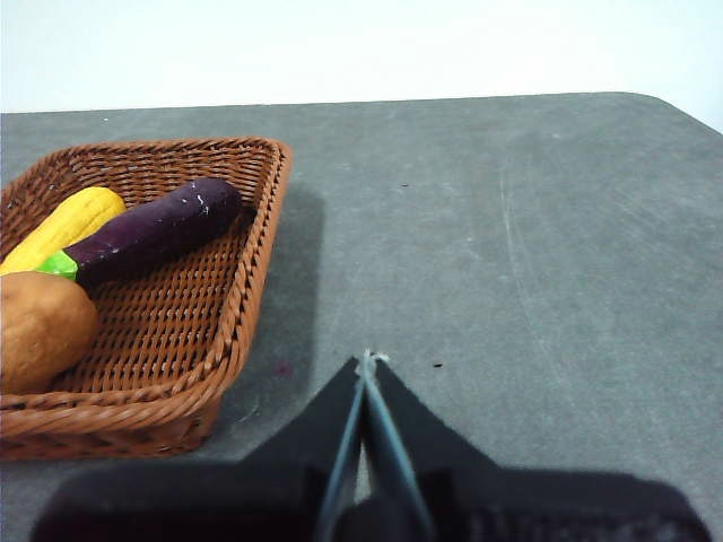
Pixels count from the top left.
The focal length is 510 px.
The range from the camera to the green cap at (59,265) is 28.0 cm.
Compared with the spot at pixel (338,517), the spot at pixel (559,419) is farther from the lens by 17.3 cm.
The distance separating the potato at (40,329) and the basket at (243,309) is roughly 9.3 cm.
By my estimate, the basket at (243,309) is 24.0 cm from the camera.
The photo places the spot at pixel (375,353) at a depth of 29.8 cm.
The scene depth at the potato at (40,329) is 23.7 cm.
